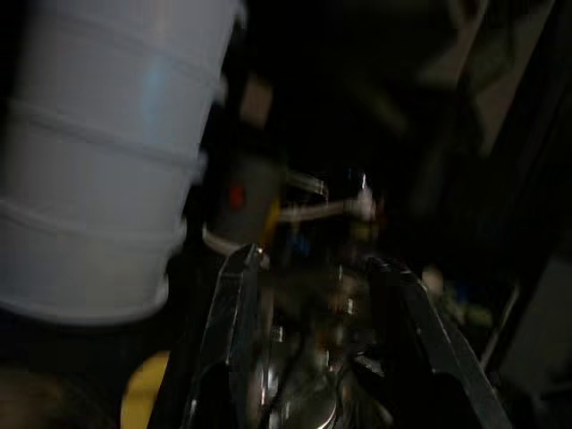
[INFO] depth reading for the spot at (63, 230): 15 inches.
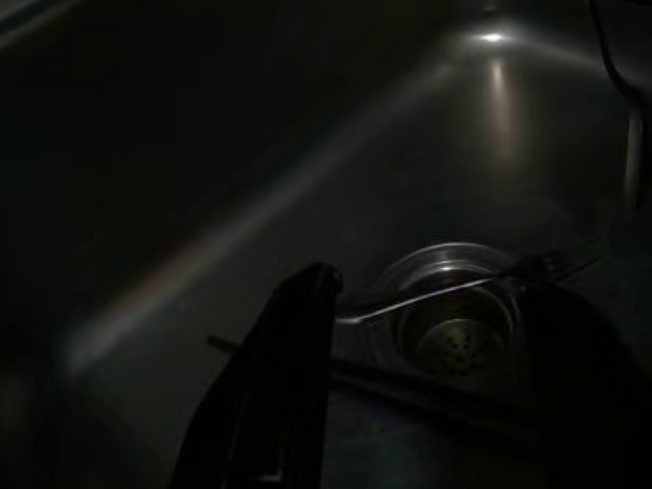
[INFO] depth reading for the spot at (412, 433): 14 inches.
